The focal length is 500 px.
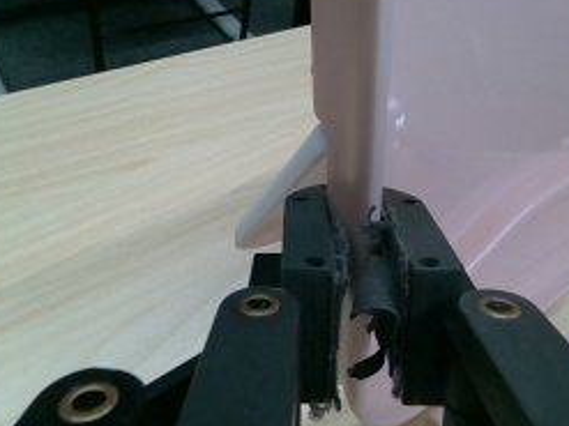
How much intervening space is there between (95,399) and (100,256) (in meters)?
0.26

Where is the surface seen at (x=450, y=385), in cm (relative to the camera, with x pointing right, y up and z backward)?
(2.7, -2.8, -7.9)

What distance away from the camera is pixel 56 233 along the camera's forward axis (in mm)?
314

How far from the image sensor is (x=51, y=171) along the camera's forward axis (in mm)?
348

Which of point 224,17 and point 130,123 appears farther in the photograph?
point 224,17

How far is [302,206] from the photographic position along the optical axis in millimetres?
107

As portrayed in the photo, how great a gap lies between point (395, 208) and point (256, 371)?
2.20 inches

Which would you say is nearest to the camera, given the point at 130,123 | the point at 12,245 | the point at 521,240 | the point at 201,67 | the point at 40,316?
the point at 521,240

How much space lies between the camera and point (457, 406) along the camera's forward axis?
0.08 metres

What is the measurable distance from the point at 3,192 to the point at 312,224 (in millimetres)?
300

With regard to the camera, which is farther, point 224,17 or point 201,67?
point 224,17

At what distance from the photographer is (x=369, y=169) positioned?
96mm

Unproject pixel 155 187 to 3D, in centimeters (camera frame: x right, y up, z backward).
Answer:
(-8.8, 1.8, -35.0)

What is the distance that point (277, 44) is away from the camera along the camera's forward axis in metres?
0.50

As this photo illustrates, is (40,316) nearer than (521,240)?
No

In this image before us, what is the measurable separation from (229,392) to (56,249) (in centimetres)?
28.2

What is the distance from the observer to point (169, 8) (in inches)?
67.86

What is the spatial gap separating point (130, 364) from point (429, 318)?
222 mm

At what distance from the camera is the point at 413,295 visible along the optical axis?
0.260 feet

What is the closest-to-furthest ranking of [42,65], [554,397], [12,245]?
[554,397] < [12,245] < [42,65]

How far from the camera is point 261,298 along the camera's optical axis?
7.4 centimetres

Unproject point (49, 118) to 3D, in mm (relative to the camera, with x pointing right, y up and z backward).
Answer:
(-175, 71, -381)

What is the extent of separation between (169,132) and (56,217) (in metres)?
0.11
